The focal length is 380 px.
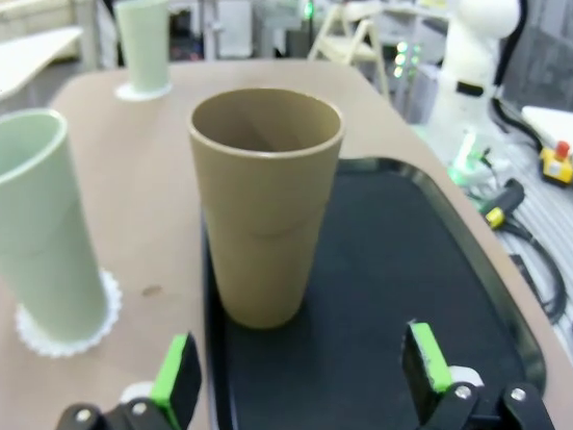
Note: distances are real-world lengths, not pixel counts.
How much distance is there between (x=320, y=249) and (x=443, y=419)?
0.263 meters

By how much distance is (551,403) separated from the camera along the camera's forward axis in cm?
22.8

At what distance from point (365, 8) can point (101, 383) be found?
6.308 ft

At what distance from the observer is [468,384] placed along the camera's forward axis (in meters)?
0.091

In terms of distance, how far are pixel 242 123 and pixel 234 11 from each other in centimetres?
251.2

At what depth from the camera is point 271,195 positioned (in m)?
0.185

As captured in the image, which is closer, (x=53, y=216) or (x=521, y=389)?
(x=521, y=389)

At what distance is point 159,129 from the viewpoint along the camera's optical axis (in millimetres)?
503

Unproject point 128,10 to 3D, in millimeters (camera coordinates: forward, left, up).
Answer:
(483, 237, 310)

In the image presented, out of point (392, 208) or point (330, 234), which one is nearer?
point (330, 234)

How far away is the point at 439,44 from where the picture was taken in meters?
2.548

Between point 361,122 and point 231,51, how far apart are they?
2.310 m

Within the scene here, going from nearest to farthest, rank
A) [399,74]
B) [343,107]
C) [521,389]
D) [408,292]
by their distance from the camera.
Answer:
[521,389] → [408,292] → [343,107] → [399,74]

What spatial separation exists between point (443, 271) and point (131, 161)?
0.372m

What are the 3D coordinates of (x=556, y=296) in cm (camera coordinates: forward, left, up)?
(48.9, -43.3, -12.8)

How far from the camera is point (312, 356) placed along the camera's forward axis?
262 millimetres

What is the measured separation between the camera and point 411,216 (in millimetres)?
385

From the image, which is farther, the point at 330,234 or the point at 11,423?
the point at 330,234

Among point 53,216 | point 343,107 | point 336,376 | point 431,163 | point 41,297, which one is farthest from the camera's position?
point 343,107

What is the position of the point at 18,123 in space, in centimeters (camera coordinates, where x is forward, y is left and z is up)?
(19.9, 17.4, 6.0)

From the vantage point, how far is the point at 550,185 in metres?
0.748

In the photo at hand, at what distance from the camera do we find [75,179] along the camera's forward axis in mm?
205

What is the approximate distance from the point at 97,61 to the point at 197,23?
97.6cm
